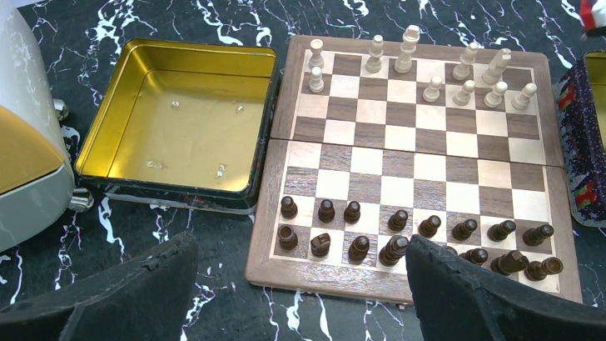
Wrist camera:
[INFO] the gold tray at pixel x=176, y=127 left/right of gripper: left
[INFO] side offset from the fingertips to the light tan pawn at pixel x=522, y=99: 22.2 centimetres to the right
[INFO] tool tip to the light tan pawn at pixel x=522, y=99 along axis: 22.8 centimetres
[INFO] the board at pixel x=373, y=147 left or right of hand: right
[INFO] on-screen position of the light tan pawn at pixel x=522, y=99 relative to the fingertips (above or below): above
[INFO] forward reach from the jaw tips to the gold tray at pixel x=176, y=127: 23.7 centimetres
